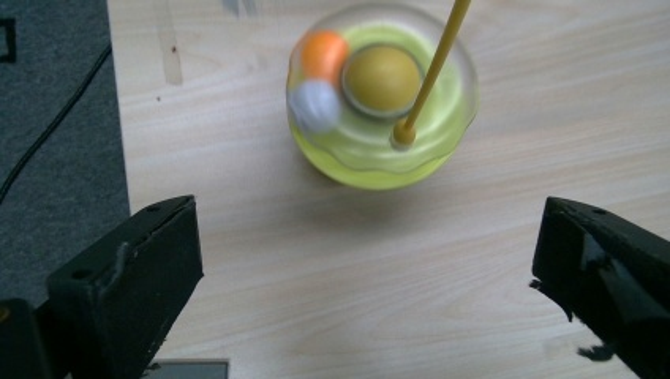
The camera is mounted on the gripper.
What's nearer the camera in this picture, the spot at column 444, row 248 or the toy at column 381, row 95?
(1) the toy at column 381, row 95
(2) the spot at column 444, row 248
1
